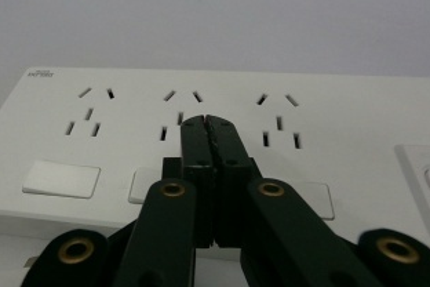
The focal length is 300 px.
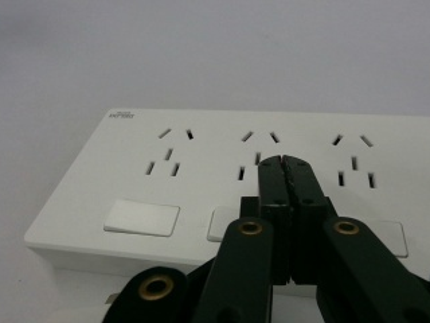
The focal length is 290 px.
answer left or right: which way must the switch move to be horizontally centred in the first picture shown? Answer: right
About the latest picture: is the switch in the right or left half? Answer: left
